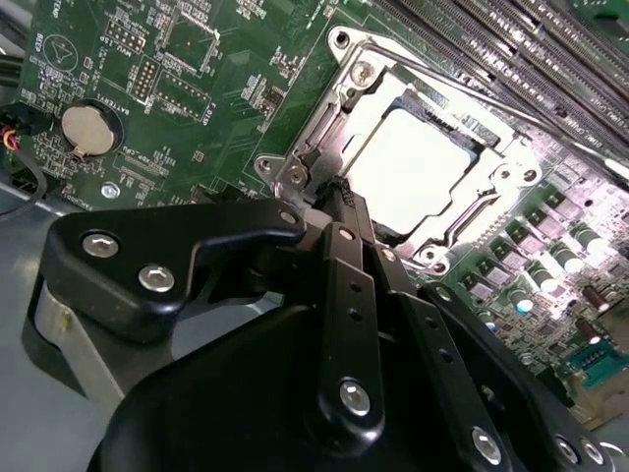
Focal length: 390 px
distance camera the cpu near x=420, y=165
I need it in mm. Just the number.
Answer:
153
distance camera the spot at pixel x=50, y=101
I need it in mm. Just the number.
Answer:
152
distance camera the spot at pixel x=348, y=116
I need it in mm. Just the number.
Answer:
145
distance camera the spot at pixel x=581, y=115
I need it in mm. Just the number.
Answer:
146
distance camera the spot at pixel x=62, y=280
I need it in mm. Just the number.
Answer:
71
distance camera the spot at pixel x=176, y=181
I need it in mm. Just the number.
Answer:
168
